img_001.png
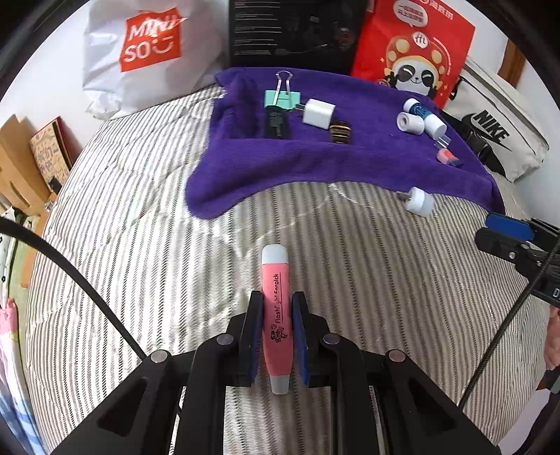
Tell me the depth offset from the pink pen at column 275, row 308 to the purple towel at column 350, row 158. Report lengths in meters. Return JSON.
{"estimate_m": 0.038}
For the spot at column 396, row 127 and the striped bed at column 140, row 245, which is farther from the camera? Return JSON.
{"estimate": "spot at column 396, row 127"}
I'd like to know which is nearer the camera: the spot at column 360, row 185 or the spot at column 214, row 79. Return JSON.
{"estimate": "spot at column 360, row 185"}
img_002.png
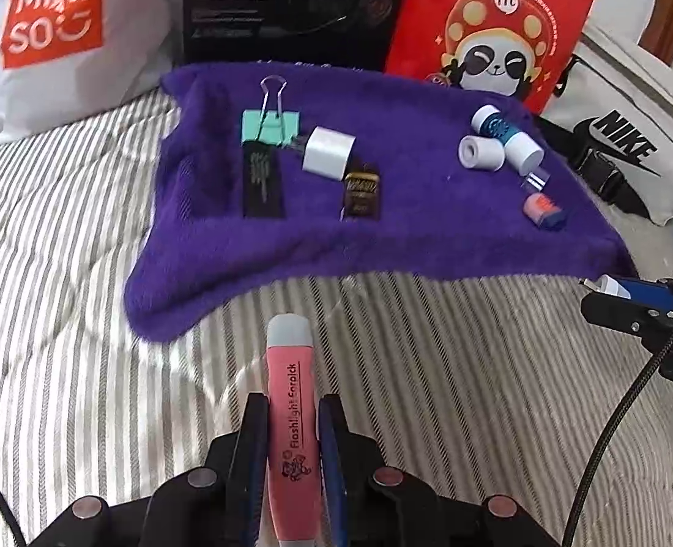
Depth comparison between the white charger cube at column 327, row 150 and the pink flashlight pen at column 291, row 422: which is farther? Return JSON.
{"estimate": "white charger cube"}
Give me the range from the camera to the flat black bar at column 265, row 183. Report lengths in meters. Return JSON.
{"estimate_m": 0.223}
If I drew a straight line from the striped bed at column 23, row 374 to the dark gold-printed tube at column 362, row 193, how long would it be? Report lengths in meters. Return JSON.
{"estimate_m": 0.223}
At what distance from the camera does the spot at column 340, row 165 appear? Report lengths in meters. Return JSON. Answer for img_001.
{"estimate_m": 0.155}
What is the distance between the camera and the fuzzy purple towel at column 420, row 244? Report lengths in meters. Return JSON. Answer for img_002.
{"estimate_m": 0.201}
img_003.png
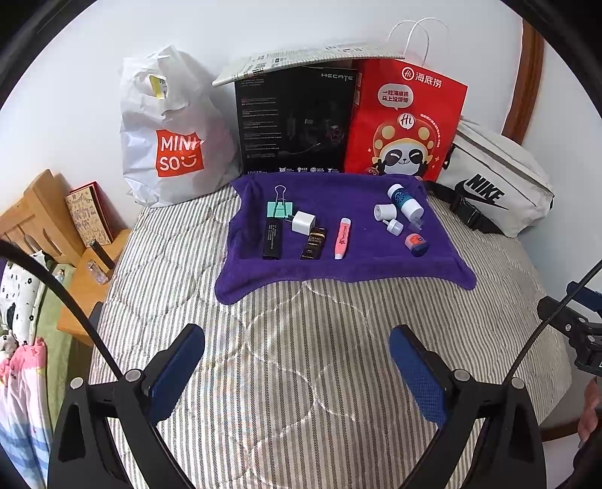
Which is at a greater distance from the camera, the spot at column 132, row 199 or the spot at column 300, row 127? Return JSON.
{"estimate": "spot at column 132, row 199"}
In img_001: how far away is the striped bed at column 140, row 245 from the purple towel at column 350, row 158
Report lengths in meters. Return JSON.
{"estimate_m": 0.173}
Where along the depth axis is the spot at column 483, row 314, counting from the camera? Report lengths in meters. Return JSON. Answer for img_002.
{"estimate_m": 0.218}
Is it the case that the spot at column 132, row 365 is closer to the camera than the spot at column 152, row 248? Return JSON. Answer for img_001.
{"estimate": true}
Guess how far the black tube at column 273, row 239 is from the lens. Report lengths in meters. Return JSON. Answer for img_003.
{"estimate_m": 0.337}
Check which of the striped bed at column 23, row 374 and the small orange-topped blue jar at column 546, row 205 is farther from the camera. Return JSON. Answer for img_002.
{"estimate": "small orange-topped blue jar"}
